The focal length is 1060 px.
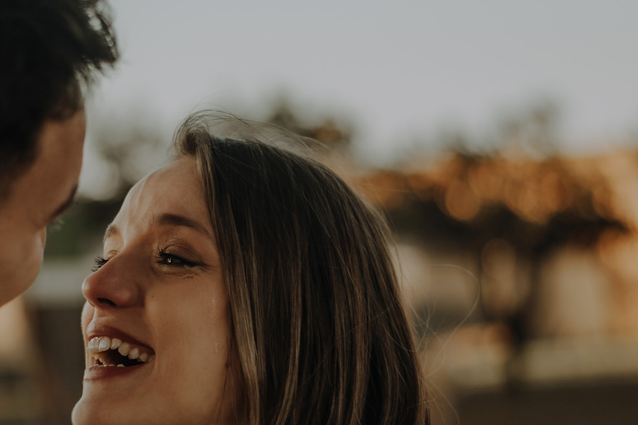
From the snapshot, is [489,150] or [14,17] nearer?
[14,17]

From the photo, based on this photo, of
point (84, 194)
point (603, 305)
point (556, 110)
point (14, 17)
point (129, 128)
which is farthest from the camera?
point (603, 305)

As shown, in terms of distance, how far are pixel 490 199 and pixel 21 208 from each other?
87.8ft

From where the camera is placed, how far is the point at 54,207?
133cm

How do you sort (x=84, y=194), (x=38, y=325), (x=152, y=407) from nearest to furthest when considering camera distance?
(x=152, y=407) < (x=38, y=325) < (x=84, y=194)

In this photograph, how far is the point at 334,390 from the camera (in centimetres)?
220

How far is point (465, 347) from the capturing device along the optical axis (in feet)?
117

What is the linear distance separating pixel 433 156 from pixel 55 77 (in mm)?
26763

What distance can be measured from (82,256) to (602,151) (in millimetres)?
22050

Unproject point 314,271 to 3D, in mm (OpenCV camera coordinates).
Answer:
(-11, 124, 2215)

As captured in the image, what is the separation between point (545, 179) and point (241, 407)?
2642cm

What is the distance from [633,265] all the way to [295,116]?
19000mm

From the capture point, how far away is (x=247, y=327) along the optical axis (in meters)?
2.15

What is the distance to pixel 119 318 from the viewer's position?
219 centimetres

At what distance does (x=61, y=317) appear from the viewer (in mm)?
13479

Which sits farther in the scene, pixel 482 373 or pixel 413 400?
pixel 482 373

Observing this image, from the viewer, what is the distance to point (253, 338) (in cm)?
215

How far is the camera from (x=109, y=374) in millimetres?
2161

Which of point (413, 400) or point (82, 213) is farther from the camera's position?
point (82, 213)

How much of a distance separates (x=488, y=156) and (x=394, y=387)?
1013 inches

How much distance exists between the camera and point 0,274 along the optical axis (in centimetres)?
130

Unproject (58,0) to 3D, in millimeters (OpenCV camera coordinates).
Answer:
(-304, -249, 1241)

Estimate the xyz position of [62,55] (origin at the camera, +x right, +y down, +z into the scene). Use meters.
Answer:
(-0.30, -0.18, 1.22)
